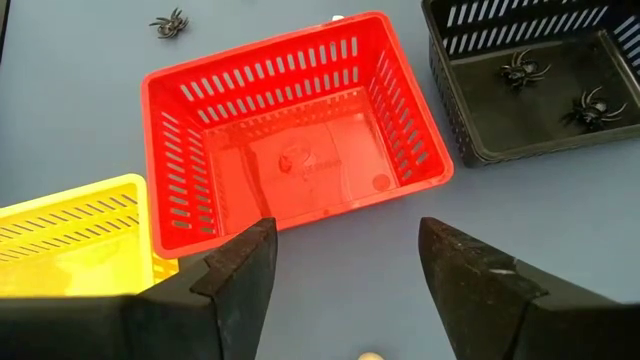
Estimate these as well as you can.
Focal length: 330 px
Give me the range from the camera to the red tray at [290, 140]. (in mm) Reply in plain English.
Roughly 230 mm from the viewpoint.
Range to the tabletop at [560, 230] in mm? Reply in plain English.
Its depth is about 195 mm.
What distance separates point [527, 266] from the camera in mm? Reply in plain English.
Point [527, 266] sits about 68 mm away.
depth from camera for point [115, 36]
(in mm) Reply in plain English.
Approximately 282 mm.
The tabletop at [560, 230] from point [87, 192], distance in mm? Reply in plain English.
roughly 270 mm
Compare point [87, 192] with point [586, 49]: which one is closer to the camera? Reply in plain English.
It looks like point [87, 192] is nearer.
